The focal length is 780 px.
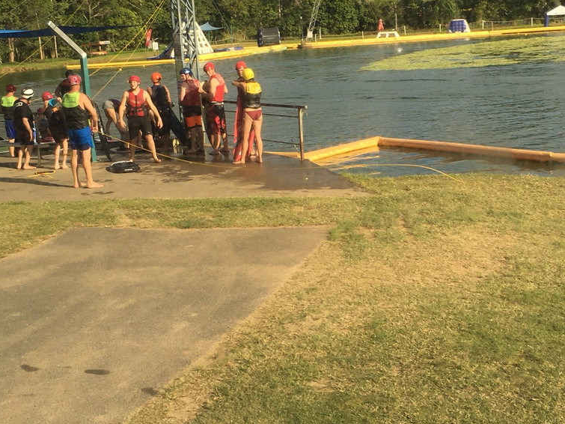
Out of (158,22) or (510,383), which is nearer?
(510,383)

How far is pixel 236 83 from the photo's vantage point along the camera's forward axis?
13142 mm

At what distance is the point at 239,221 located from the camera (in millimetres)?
8990

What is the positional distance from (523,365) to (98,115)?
1124 centimetres

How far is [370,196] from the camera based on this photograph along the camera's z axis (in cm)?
1001

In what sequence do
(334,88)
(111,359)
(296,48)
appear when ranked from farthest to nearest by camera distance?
(296,48) → (334,88) → (111,359)

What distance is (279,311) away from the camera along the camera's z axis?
20.1 ft

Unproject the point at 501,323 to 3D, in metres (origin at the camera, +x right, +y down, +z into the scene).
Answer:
(1.56, 0.80, 5.54)

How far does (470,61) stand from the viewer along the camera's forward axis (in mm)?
44550

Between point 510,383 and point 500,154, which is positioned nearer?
point 510,383

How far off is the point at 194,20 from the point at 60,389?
530 inches

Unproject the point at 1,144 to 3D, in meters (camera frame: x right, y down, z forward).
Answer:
(-4.93, -1.19, 13.74)

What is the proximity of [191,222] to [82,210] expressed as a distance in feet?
5.53

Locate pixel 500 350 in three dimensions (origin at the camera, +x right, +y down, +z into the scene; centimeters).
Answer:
(144, 91, 512)

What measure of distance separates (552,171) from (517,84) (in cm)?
1985

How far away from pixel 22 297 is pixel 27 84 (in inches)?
1830

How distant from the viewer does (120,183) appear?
12.1 meters

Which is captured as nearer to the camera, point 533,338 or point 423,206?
point 533,338

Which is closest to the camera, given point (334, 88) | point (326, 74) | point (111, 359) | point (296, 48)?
point (111, 359)

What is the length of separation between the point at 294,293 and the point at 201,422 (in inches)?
84.8

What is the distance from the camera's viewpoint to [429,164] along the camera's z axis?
1446 centimetres

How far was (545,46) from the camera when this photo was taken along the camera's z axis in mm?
51546

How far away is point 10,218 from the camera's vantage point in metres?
9.67
